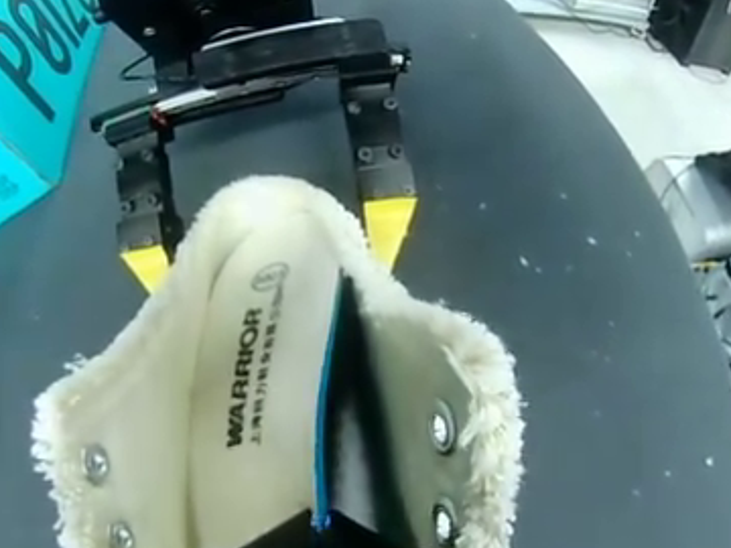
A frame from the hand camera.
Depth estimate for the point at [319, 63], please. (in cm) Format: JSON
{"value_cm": 15.1}

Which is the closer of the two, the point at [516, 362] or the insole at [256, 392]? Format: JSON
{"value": "insole at [256, 392]"}

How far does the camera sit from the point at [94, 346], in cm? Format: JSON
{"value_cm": 19.2}

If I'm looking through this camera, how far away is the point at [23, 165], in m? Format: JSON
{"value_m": 0.216}

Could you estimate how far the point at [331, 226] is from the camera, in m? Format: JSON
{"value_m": 0.152}

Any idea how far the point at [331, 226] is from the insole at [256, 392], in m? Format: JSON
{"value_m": 0.064}

